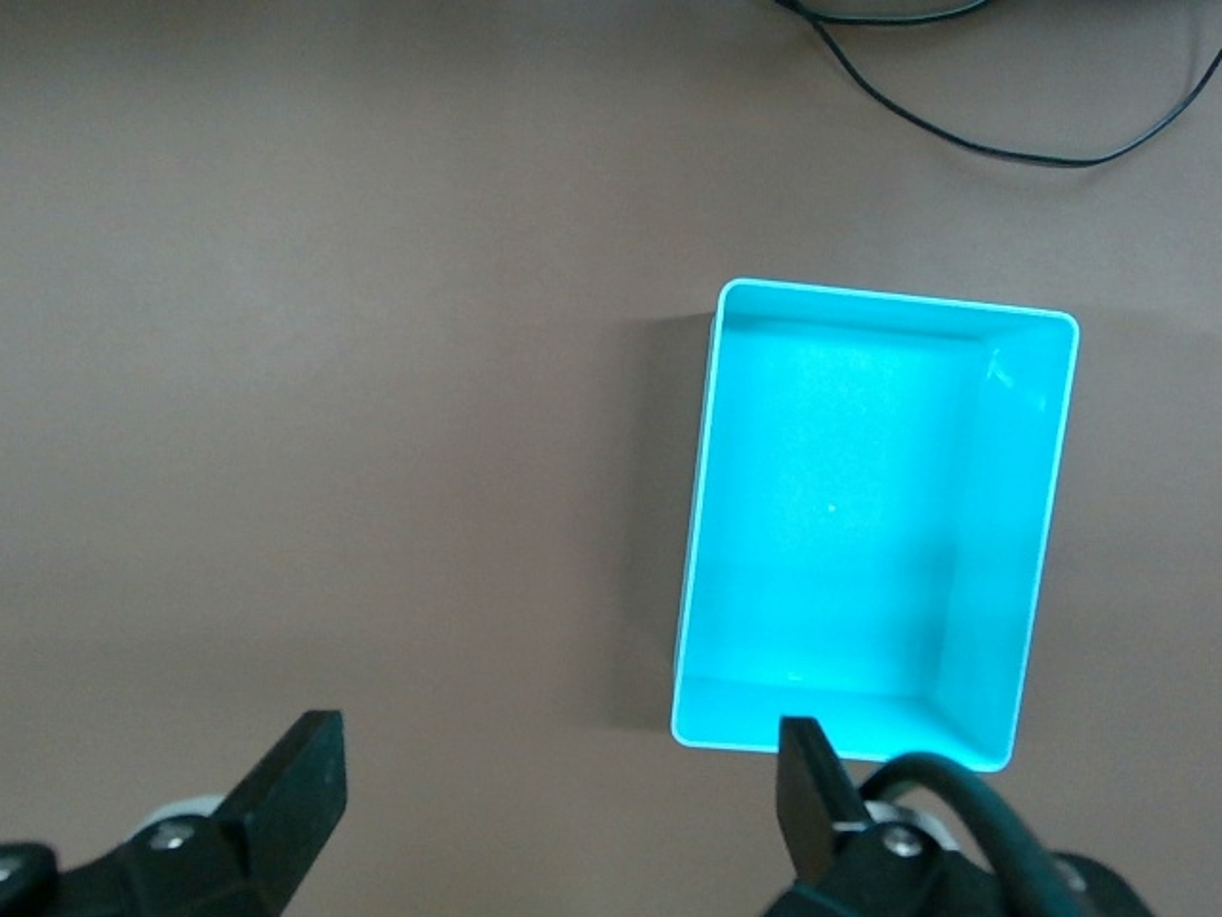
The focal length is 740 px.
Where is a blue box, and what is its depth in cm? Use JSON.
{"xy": [884, 430], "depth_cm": 58.8}
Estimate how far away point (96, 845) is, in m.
0.62
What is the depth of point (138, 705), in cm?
61.3
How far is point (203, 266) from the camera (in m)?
0.58
